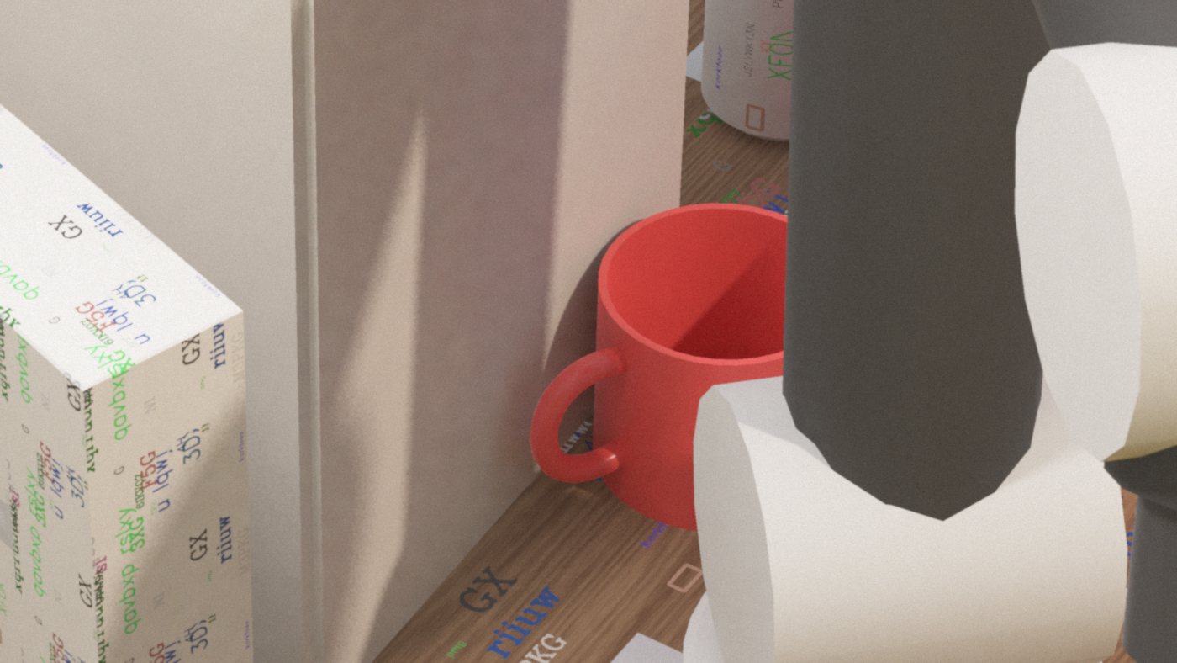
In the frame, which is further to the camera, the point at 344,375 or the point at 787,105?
the point at 787,105

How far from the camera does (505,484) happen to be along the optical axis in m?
1.733

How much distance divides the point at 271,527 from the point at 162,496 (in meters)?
0.199

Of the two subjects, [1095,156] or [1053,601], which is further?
[1053,601]

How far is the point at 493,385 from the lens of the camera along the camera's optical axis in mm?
1691

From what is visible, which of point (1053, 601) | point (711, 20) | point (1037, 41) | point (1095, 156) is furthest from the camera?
point (711, 20)

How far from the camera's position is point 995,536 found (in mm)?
1552

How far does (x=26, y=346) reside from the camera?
1378 millimetres

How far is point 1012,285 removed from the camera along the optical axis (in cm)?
150.9

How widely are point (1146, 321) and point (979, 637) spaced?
13.93 inches

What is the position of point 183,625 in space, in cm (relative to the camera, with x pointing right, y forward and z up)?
(-12.1, 144.8, -8.8)

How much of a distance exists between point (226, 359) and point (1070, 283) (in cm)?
25.8

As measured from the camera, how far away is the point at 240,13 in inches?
57.91

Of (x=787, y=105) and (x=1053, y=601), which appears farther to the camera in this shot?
(x=787, y=105)

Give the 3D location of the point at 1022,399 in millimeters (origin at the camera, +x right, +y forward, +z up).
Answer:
(138, 1543, -22)

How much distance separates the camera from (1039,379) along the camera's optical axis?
155.8 cm

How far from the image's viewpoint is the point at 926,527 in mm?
1548

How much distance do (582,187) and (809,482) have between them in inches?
7.73

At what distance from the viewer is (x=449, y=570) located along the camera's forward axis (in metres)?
1.715

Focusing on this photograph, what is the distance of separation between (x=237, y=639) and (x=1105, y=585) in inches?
11.41

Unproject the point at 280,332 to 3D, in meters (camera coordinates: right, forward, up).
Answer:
(-0.098, 1.547, 0.000)

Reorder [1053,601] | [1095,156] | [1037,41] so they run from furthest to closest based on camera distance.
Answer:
[1053,601] > [1037,41] > [1095,156]

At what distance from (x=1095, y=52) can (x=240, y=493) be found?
1.026ft
